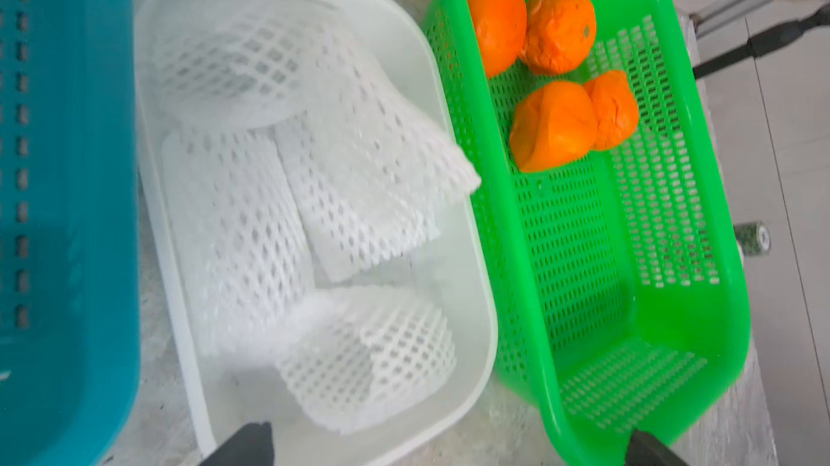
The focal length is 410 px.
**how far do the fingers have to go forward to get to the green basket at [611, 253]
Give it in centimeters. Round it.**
29 centimeters from the fingertips.

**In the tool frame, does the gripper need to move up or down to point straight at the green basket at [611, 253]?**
For pointing at the green basket at [611, 253], the required vertical shift in the end effector's frame is down.

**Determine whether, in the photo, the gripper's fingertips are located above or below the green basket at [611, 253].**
In the photo, the gripper's fingertips are below the green basket at [611, 253].

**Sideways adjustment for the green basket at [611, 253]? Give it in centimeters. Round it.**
Around 16 centimeters right.

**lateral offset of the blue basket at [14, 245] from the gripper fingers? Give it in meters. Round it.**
Roughly 0.20 meters left for the blue basket at [14, 245].

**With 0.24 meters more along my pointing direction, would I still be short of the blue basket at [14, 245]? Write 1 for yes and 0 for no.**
0

